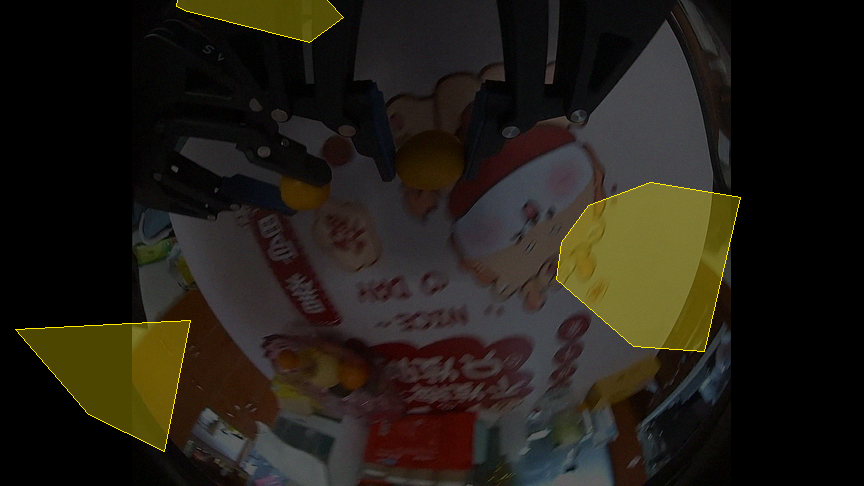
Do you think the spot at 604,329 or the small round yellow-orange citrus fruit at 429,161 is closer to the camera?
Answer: the small round yellow-orange citrus fruit at 429,161
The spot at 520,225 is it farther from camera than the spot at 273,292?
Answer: no
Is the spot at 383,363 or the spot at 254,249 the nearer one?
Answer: the spot at 254,249
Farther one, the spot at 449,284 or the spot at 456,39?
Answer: the spot at 449,284
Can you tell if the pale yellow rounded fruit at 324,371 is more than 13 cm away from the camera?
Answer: yes
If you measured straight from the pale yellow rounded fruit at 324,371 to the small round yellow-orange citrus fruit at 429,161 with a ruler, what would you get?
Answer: 29.5 cm
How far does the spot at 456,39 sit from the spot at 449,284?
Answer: 24.6 cm
